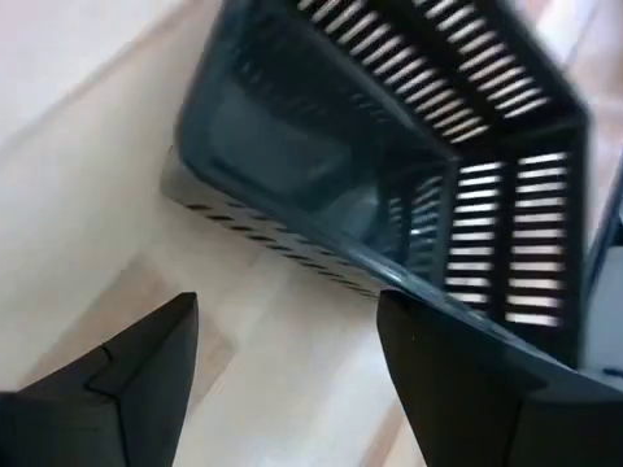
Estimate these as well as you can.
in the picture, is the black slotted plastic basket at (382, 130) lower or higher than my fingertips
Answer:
In the picture, the black slotted plastic basket at (382, 130) appears higher than the fingertips.
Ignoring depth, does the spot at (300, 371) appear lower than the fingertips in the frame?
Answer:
Yes.
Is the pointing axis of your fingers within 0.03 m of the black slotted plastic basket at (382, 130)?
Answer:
No.
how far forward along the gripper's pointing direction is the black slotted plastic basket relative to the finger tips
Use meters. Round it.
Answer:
The black slotted plastic basket: 0.09 m.
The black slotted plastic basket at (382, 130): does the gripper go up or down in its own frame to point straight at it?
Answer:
The gripper should go up.
